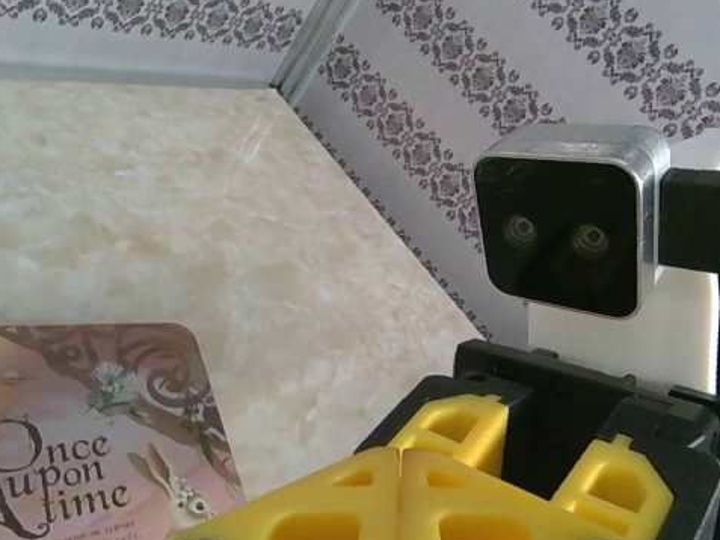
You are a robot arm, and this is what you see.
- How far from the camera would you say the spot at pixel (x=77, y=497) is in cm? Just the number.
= 29.4
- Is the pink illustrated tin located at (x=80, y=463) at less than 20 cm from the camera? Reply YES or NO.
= NO
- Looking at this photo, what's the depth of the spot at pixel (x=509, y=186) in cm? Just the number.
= 14.0
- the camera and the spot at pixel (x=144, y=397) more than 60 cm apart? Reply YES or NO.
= NO
